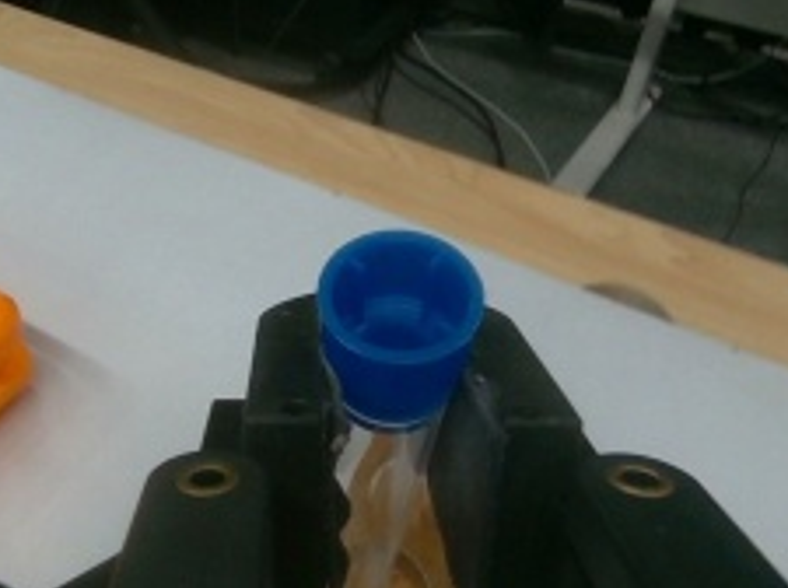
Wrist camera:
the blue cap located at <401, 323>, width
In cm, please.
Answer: 1.7 centimetres
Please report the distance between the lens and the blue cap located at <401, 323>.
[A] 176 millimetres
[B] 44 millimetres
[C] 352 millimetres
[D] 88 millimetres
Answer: D
